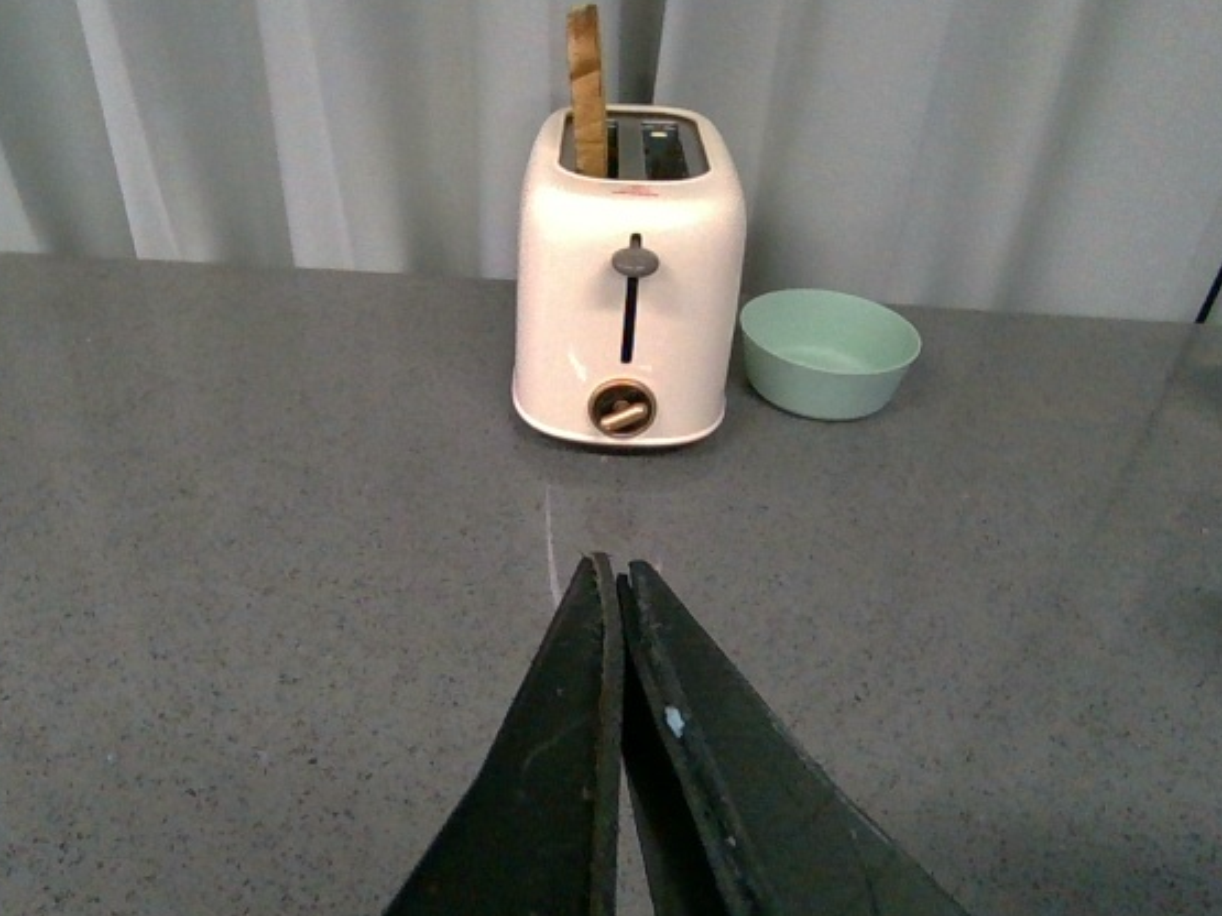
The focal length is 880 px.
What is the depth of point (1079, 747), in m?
0.372
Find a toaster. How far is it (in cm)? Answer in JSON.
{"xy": [630, 254], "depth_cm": 44.7}
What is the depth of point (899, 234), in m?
0.713
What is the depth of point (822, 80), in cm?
65.8
